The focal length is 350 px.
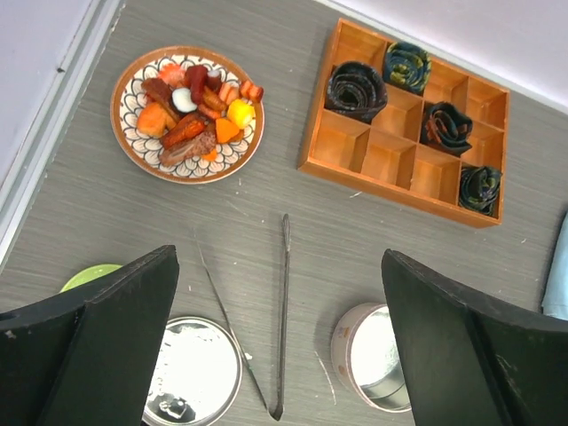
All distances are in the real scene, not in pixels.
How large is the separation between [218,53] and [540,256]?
67.4cm

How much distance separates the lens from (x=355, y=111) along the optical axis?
1.699ft

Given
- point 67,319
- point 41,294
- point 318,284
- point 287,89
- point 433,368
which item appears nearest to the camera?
point 67,319

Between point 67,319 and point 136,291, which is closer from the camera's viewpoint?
point 67,319

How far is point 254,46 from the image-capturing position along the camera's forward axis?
1.854 ft

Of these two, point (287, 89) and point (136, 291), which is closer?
point (136, 291)

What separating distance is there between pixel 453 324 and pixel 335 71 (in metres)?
0.50

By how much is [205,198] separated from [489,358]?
1.491 ft

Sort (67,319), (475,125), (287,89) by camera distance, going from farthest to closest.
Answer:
(475,125) > (287,89) > (67,319)

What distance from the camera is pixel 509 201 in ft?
2.12

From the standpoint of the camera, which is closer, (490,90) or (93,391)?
(93,391)

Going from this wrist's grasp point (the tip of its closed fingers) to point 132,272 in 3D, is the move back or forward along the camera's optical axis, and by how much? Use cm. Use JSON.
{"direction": "back", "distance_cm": 3.9}

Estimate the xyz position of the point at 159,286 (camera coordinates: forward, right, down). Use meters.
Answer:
(0.127, -0.046, 0.026)

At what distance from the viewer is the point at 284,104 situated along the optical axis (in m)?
0.56

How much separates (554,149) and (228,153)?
667 mm

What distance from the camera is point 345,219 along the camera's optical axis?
1.799 feet

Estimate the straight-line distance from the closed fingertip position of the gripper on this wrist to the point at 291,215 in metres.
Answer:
0.38

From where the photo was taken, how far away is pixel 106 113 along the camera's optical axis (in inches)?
18.99

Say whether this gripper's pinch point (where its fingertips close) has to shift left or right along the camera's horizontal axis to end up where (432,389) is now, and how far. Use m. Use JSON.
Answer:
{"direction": "right", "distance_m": 0.045}

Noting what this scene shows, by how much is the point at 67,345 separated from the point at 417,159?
1.975 feet

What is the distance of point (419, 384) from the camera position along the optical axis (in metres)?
0.11

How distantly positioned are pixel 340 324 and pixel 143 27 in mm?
531

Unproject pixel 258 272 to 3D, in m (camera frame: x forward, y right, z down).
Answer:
(0.495, -0.037, 0.081)

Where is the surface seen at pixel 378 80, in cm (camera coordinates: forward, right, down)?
(53.0, 14.4, -20.5)

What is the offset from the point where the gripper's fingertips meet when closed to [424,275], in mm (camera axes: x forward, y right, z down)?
(-41, 46, 2)

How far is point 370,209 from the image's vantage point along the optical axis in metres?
0.56

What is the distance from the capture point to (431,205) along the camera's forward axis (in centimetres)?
55.6
